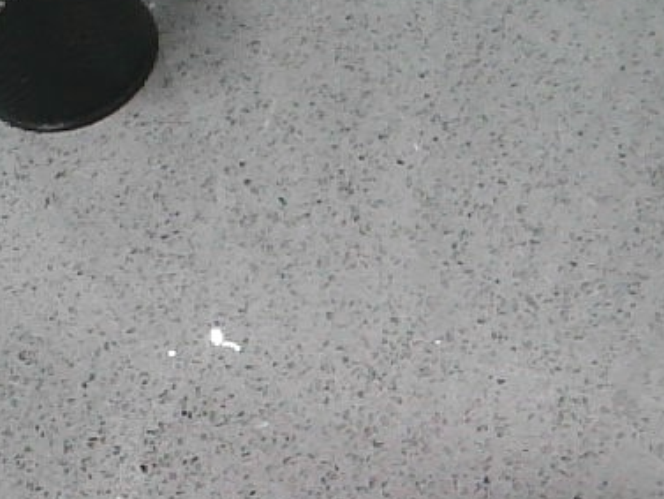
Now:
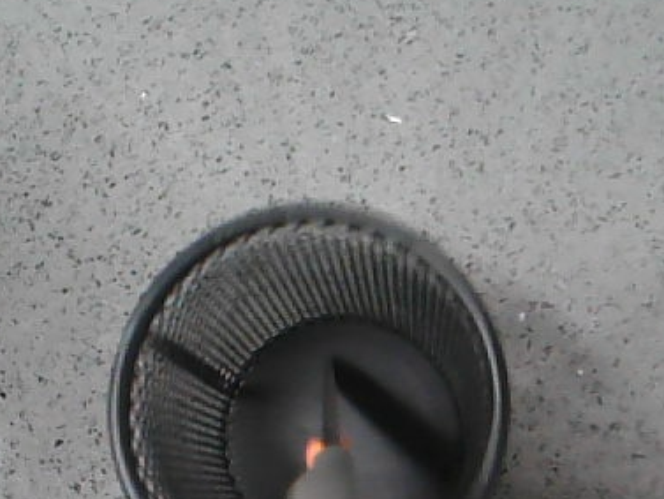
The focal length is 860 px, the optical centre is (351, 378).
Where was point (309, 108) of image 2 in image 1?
out of view
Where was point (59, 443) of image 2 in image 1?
out of view
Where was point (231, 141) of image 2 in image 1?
out of view
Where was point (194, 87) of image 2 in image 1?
out of view
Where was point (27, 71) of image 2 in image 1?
out of view
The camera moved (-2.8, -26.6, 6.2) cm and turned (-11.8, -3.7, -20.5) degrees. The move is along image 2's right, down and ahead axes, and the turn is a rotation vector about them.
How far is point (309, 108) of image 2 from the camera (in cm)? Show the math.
In image 1: out of view, so can't triangulate
Depth ≈ 31.0 cm
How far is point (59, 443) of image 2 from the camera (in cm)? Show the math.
In image 1: out of view, so can't triangulate
Depth ≈ 29.1 cm
